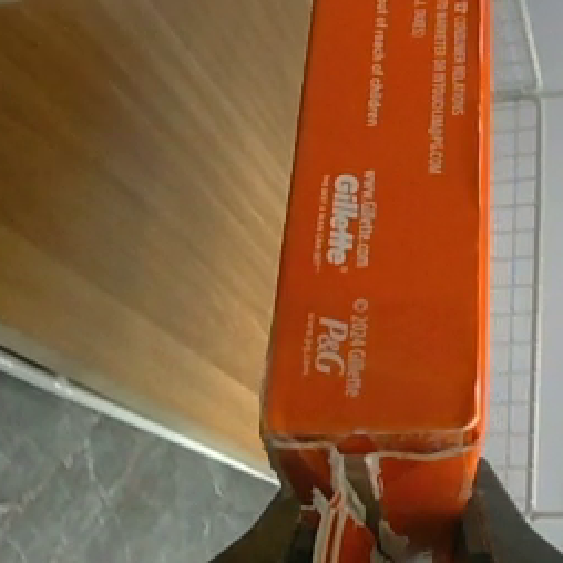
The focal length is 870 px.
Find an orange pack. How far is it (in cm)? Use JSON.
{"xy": [375, 384], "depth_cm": 9.1}
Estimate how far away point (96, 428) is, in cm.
20.6
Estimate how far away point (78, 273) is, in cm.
18.0
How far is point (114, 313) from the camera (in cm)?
19.2
